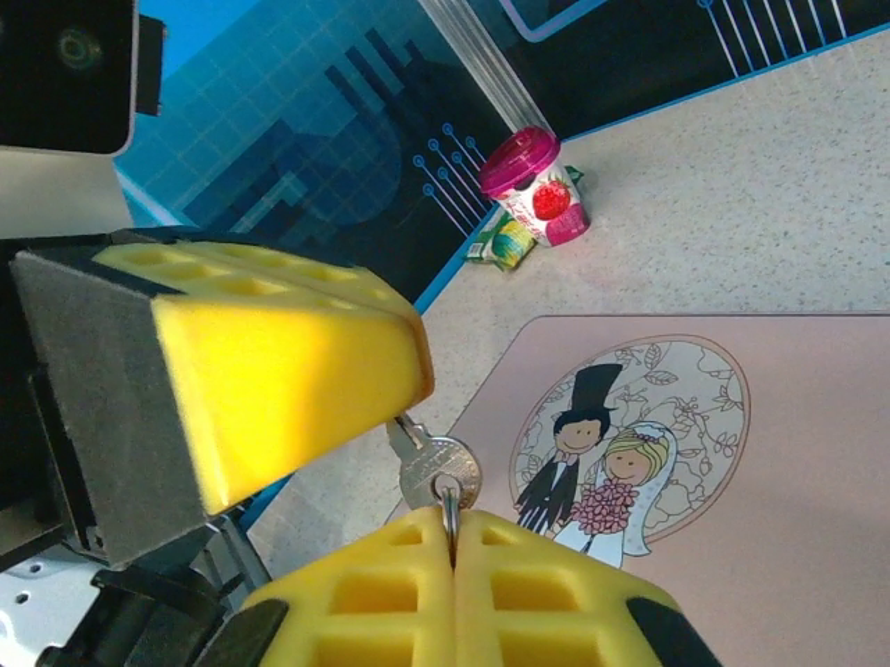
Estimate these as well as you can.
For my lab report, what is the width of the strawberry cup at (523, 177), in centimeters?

7.3 centimeters.

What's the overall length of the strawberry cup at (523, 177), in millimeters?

125 millimeters.

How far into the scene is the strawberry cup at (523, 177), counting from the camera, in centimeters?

54.4 centimeters.

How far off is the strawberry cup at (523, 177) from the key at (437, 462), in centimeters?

49.5 centimeters.

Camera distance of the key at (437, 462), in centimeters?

9.2 centimeters.

